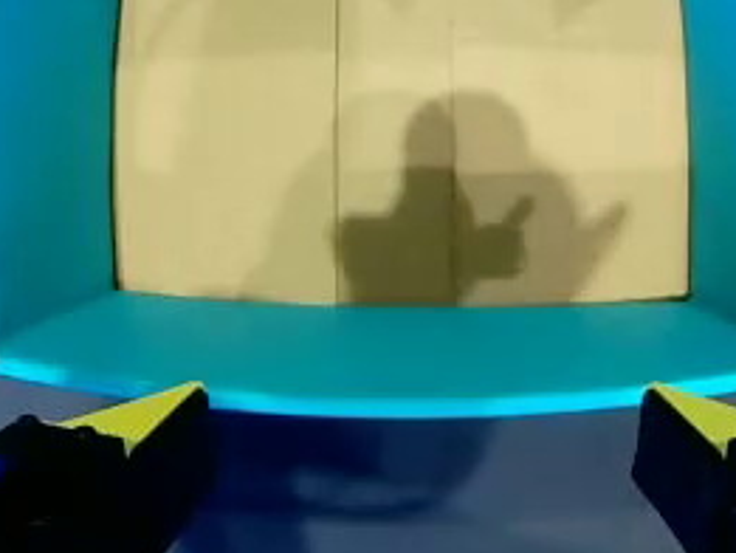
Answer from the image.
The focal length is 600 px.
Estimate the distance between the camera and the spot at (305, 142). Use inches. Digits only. 13.3
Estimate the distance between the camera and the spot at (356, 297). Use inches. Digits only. 13.8
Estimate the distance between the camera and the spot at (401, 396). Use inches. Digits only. 8.6
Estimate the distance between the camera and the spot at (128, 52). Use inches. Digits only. 13.2
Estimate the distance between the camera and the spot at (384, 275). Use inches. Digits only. 13.6
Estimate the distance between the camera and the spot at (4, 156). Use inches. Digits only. 9.6
